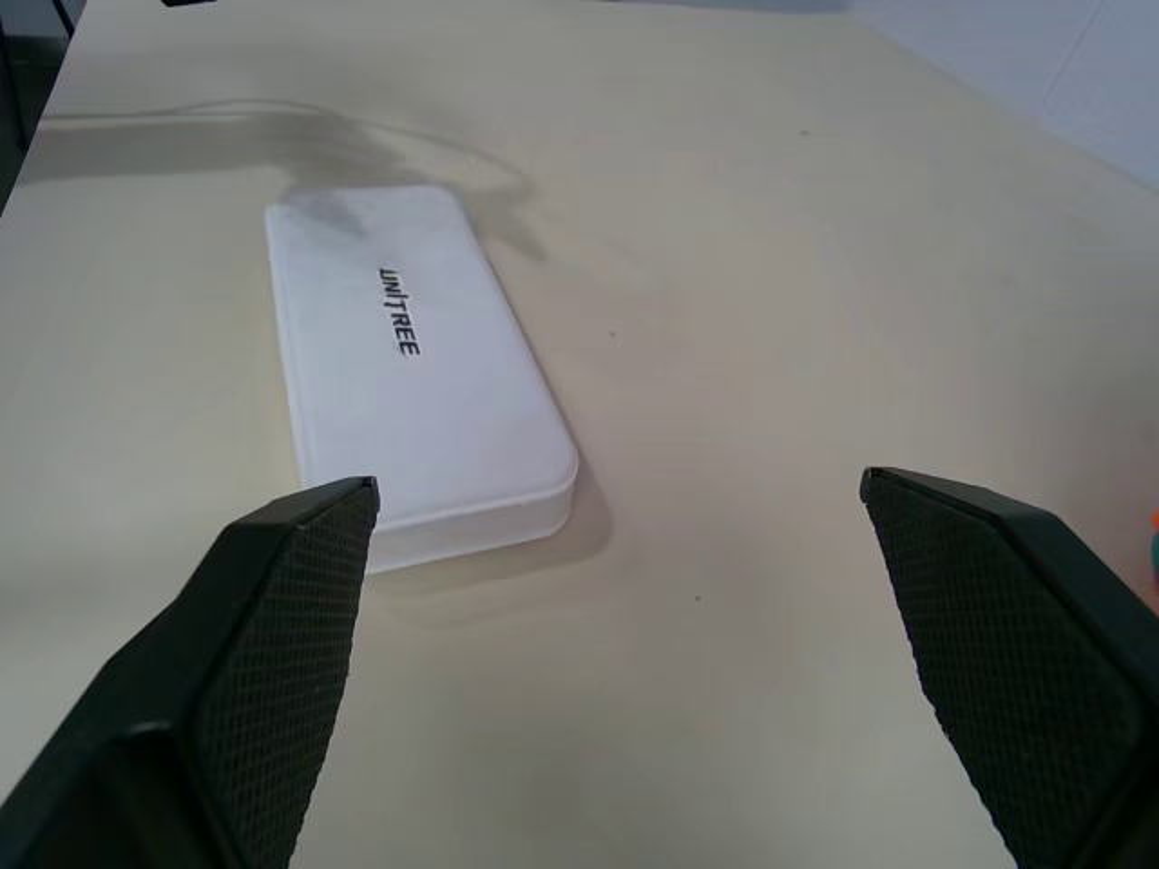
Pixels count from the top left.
Hey, how wide's the white box at (x=417, y=388)? (Unit: meters) No need to be exact. Leave out the unit.
0.08
How far back from the lens is the white box at (x=417, y=388)? (Unit: meters) No need to be exact. Leave out the unit.
0.23
